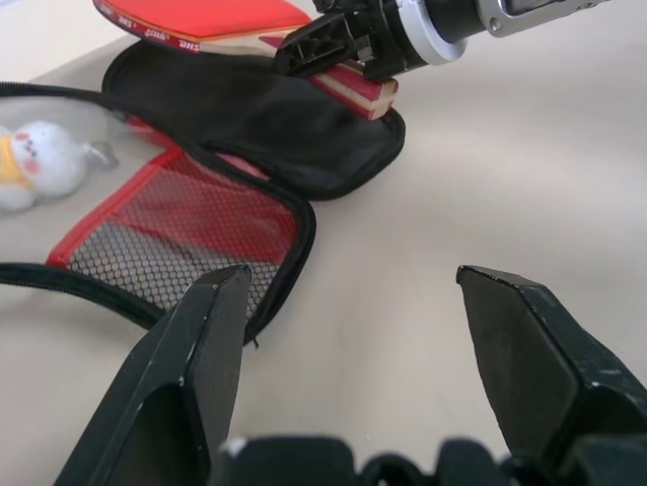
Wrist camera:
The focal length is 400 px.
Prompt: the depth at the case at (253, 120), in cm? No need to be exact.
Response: 30 cm.

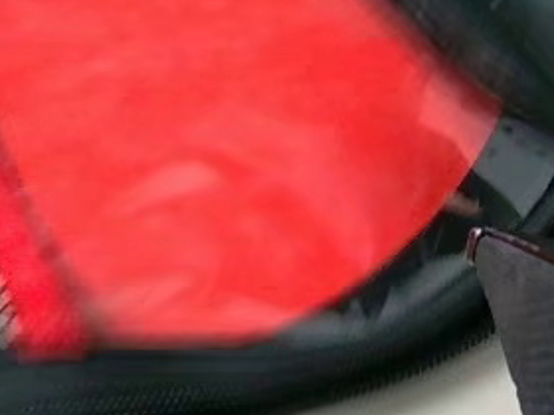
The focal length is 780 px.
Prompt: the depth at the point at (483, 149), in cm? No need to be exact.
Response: 19 cm.

